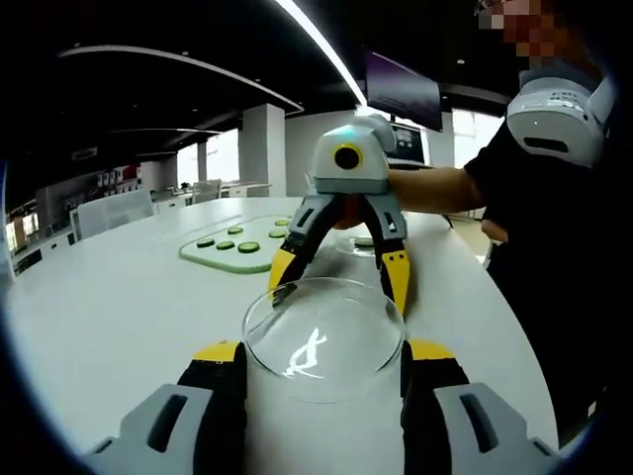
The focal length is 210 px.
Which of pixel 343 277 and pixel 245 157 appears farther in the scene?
pixel 245 157

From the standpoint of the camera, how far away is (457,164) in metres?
3.863

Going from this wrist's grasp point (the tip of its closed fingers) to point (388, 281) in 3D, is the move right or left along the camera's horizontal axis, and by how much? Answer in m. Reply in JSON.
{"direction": "right", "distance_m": 0.053}

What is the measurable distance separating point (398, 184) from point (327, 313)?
0.791 ft

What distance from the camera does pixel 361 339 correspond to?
0.121 metres

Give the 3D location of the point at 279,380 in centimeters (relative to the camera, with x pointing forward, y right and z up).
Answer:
(9.4, -2.4, -7.5)

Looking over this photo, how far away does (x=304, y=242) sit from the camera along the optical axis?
191 mm

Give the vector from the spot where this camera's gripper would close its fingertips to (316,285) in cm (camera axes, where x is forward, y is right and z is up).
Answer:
(4.7, -0.3, 1.4)

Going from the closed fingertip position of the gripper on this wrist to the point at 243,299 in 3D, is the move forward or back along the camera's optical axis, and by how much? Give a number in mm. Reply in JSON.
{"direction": "forward", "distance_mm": 54}

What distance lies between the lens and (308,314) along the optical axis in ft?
0.481

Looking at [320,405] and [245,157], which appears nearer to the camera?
[320,405]

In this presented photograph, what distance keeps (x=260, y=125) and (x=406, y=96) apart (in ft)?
13.274

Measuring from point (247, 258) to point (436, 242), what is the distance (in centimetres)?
30.1

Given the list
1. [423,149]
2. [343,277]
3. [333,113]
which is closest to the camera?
[343,277]

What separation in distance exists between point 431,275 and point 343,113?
5314 millimetres

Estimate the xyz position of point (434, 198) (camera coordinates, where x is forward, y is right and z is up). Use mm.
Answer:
(317, 191, 73)

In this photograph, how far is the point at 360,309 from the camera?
15.0cm

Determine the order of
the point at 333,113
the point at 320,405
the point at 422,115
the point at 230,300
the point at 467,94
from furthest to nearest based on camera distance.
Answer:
the point at 333,113 → the point at 467,94 → the point at 422,115 → the point at 230,300 → the point at 320,405

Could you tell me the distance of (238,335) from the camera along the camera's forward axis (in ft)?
0.422

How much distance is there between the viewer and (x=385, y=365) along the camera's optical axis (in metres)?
0.099

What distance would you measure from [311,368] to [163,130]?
6.110 meters

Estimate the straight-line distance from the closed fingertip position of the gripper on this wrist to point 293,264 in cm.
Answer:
6.9

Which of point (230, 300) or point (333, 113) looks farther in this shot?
point (333, 113)

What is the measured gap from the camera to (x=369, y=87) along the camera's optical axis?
74.4 cm

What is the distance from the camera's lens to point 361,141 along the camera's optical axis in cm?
17.3

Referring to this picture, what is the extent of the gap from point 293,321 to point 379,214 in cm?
12.4

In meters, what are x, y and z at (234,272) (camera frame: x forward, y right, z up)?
(0.229, -0.104, -0.037)
